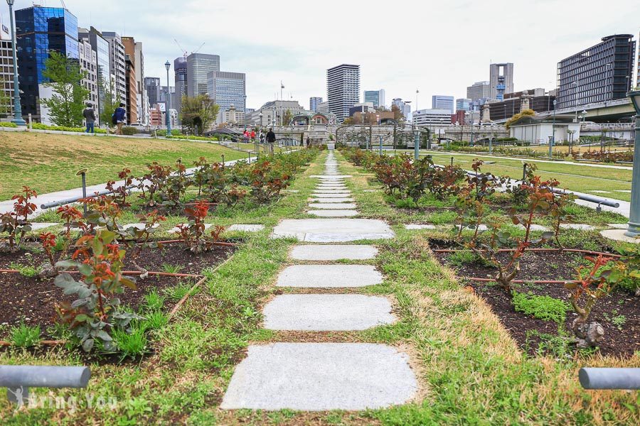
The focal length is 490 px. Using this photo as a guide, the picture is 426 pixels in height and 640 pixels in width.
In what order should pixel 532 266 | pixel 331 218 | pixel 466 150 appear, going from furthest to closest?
pixel 466 150 > pixel 331 218 > pixel 532 266

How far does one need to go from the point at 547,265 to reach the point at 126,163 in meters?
17.8

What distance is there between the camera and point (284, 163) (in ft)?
47.6

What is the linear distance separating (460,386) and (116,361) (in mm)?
1797

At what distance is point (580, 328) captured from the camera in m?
2.81

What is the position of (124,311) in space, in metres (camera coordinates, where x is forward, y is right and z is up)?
(3.03, -1.22, -0.62)

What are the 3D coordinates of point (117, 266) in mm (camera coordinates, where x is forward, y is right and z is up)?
(2785, -1162, -308)

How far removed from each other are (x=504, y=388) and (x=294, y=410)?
985mm

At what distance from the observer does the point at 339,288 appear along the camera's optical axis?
3840mm

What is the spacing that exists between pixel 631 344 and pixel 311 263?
2622 millimetres

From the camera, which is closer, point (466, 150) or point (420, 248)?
point (420, 248)

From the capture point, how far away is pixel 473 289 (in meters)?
3.82

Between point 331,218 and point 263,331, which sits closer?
point 263,331

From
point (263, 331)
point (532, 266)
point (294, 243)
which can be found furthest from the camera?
point (294, 243)

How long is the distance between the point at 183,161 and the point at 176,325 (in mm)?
20451

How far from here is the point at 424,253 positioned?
4863 mm

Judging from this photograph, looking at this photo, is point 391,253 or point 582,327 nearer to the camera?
point 582,327

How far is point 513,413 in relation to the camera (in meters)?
2.08

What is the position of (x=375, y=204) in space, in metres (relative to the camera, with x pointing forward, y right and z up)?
(8.86, 1.02, 0.16)

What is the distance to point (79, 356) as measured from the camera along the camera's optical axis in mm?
2615

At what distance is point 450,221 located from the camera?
676 cm

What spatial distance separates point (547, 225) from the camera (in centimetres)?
659

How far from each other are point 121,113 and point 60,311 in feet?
92.7
